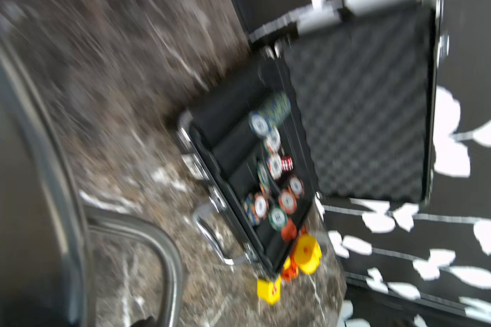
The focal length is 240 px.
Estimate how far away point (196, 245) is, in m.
0.315
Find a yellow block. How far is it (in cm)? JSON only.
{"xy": [308, 251], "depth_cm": 47.4}
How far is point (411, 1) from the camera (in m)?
0.267
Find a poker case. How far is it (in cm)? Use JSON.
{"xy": [353, 72], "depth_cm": 34.1}
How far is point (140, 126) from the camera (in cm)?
24.5
